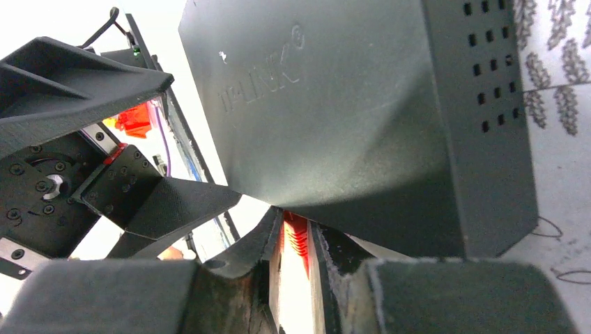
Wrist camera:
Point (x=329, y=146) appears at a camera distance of 78 mm.
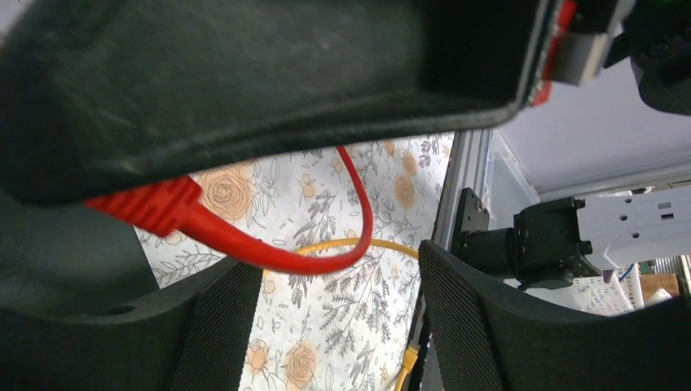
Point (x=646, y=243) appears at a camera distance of 299 mm.
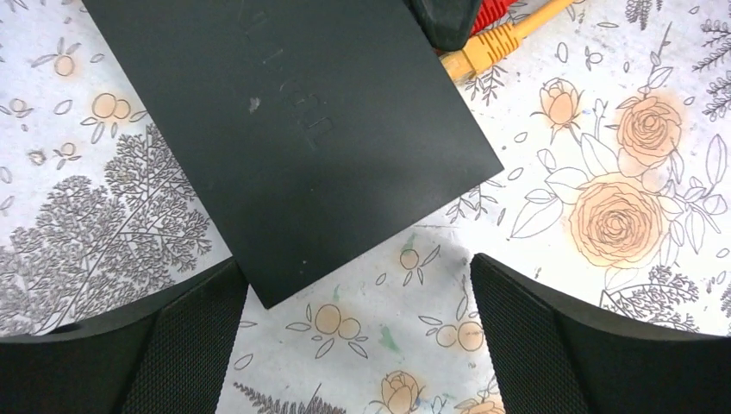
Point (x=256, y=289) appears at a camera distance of 133 mm.
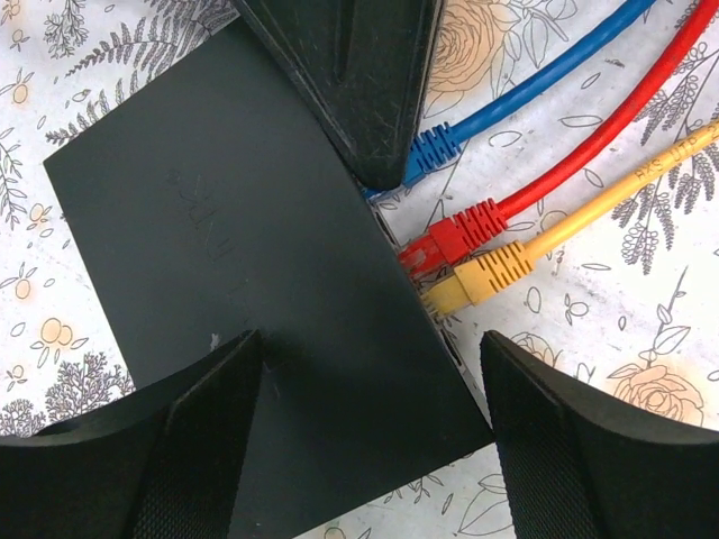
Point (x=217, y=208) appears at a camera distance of 160 mm.
